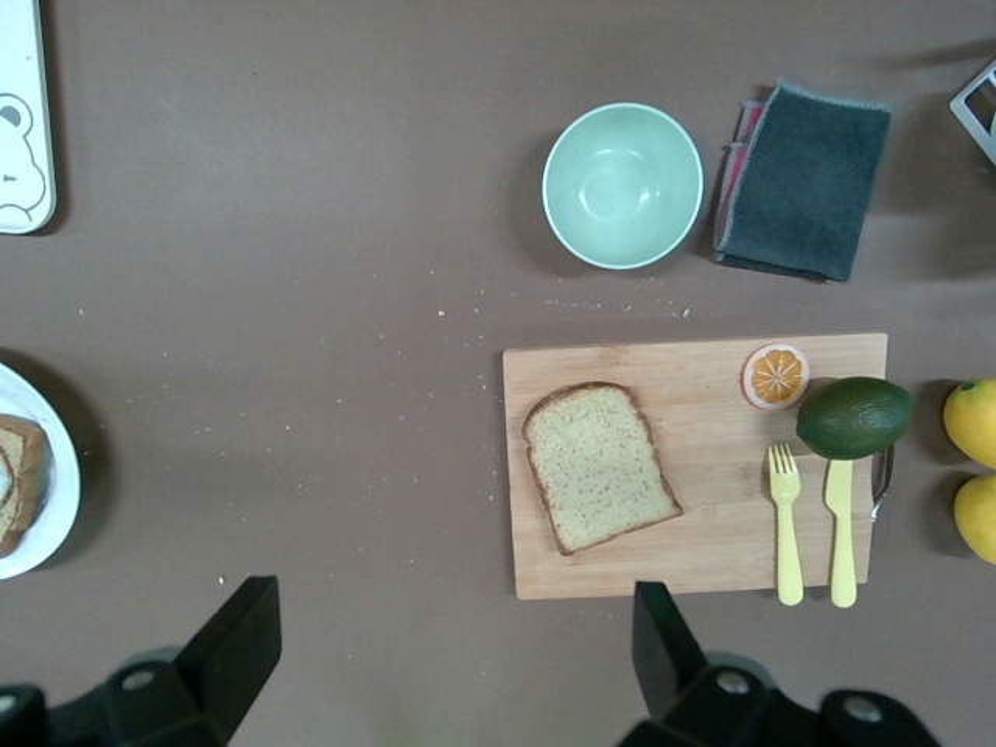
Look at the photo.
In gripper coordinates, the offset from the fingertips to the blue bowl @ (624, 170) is 11.3 centimetres to the right, 18.7 centimetres up and 34.2 centimetres forward.
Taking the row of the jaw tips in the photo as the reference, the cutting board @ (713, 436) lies above it.
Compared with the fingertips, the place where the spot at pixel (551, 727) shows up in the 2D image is lower.
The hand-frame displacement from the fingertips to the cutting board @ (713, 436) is 19.9 centimetres to the right, 3.5 centimetres down and 35.9 centimetres forward.
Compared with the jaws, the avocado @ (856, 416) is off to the right.
